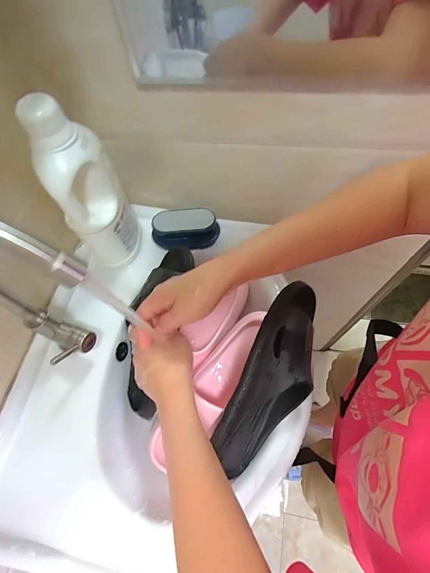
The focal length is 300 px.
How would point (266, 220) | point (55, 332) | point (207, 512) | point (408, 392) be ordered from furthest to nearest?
point (266, 220), point (55, 332), point (408, 392), point (207, 512)

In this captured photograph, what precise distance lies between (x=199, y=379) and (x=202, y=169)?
1.032 feet

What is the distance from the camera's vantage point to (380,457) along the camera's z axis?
211mm

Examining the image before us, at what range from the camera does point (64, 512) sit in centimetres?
35.6

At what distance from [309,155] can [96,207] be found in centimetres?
29.8

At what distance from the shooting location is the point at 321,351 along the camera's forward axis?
1.224 meters

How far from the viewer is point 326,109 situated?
13.75 inches

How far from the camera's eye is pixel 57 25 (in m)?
0.303

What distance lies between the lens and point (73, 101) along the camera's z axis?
0.378 metres

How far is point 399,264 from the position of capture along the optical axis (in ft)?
2.059

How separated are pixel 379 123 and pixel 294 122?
10.2cm

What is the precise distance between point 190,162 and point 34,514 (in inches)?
19.59

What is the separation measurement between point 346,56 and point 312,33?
1.077 feet

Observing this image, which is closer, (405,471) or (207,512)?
(405,471)

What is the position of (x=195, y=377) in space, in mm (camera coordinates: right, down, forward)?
(-28, 133, 431)

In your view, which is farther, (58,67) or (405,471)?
(58,67)

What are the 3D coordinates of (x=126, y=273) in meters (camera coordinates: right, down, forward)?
(-0.148, -0.021, 0.498)

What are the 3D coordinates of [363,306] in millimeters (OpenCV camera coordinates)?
(420, 57, 838)

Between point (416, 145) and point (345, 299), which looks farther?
point (345, 299)

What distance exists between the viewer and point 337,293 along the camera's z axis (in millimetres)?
789

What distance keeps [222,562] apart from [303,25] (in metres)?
0.851

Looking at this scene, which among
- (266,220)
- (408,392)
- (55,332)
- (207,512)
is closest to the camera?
(207,512)

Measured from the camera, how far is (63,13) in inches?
11.50
